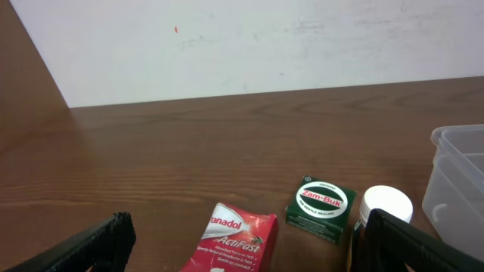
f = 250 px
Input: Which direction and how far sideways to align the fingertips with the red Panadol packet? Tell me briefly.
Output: My estimate is 0.5 cm left.
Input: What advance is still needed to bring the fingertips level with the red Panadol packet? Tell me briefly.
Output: 9.0 cm or so.
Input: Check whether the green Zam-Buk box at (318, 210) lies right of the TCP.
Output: Yes.
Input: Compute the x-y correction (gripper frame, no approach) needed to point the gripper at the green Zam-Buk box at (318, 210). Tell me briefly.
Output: Go 8.3 cm right and 11.6 cm down.
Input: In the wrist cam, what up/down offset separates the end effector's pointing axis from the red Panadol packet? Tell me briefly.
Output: Offset is 12.0 cm down.
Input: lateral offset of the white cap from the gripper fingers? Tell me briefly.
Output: Just about 9.7 cm right.
